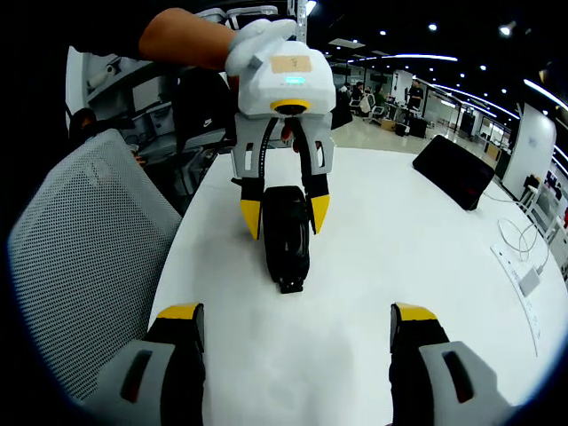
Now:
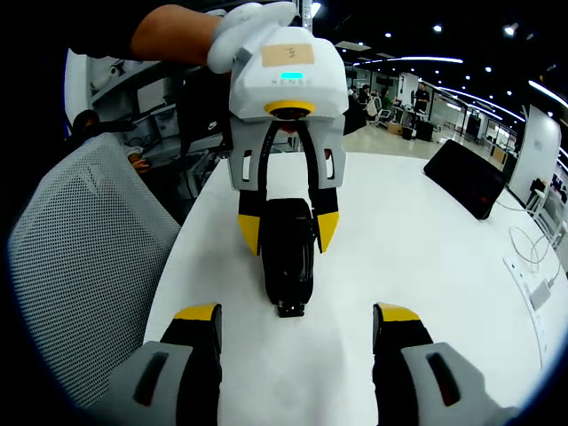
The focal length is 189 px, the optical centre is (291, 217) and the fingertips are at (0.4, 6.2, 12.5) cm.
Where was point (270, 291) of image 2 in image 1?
[271, 268]
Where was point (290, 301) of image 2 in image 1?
[290, 277]
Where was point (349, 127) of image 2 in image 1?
[337, 122]
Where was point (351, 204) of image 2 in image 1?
[342, 194]
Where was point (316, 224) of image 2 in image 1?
[310, 207]
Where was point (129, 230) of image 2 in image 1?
[132, 222]
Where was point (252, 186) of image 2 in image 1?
[254, 174]
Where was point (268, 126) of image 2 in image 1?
[267, 122]
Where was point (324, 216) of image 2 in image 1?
[317, 198]
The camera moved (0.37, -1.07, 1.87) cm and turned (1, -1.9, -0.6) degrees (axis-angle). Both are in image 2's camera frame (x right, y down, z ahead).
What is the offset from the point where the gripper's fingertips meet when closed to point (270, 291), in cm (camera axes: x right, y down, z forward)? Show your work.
In image 1: (271, 268)
Lens distortion: too large to triangulate
Estimated depth ≈ 16.0 cm
Right of the camera ≈ -1.9 cm
Down from the camera ≈ 6.6 cm
From the fingertips = (right, down, depth) - fingertips = (-1.9, 6.6, 16.0) - (0.4, 6.2, 12.5) = (-2.3, 0.4, 3.5) cm
Between the fingers? no
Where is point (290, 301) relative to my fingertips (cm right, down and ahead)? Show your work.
In image 1: (290, 277)
Lens distortion: too large to triangulate
Estimated depth ≈ 15.6 cm
Right of the camera ≈ 0.0 cm
Down from the camera ≈ 7.4 cm
From the fingertips = (right, down, depth) - fingertips = (0.0, 7.4, 15.6) - (0.4, 6.2, 12.5) = (-0.4, 1.2, 3.1) cm
Between the fingers? no
